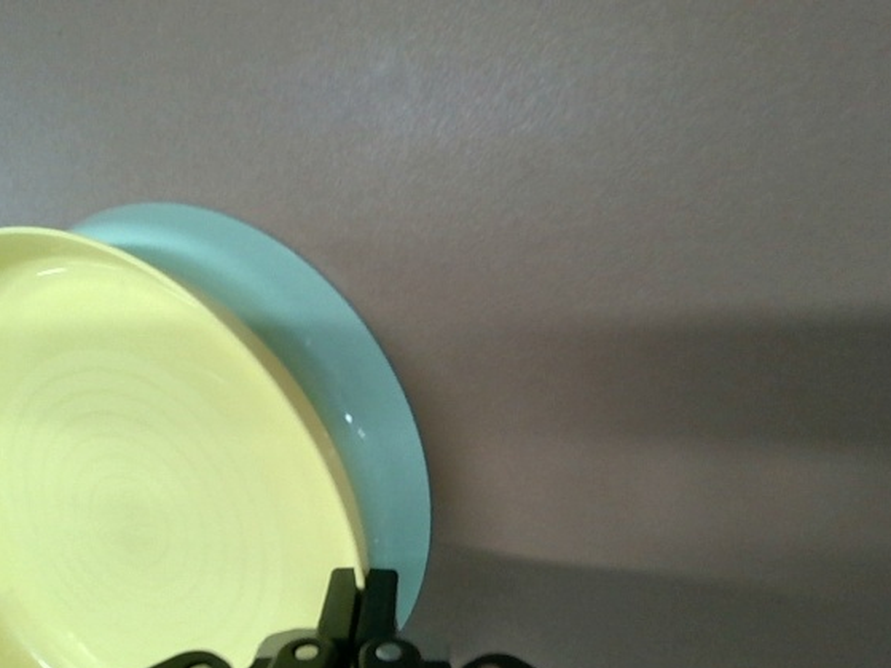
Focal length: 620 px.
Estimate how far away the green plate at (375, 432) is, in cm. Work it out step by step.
Physical size ≈ 12.4 cm
Opposite edges: (157, 202), (429, 528)
Size in the image = √((429 - 157)² + (528 - 202)²) = 425 px
Distance = focal length · physical size / size in the image = 620 · 12.4 / 425 = 18.1 cm
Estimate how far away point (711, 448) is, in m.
0.148
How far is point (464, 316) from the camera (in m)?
0.162
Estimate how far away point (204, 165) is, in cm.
17.8
